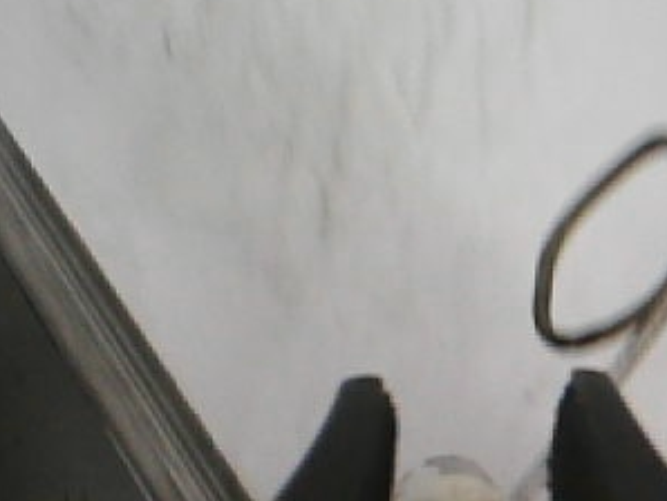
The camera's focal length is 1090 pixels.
Taking 0.4 meters as the threshold, is pixel column 569, row 97 beyond it from the camera? Yes or no?
Answer:
No
Please report the distance between the lens and pixel column 14, row 50. Report lengths in metres.
Answer:
~0.292 meters
For the log: distance between pixel column 569, row 97 and pixel column 251, row 157, in metres?
Answer:
~0.077 meters
Which is nearer to the camera, would you say: pixel column 571, row 285 or pixel column 260, row 307?
Answer:
Pixel column 571, row 285
From where this photo was taken, how far away is pixel column 251, row 157, in metres?
Answer:
~0.249 meters
Is pixel column 665, row 86 located more distant from the camera compared to pixel column 48, row 121? Yes or no?
Answer:
No
Between pixel column 48, row 121 and pixel column 14, row 50, what's the distance, in metres?
Answer:
~0.023 meters
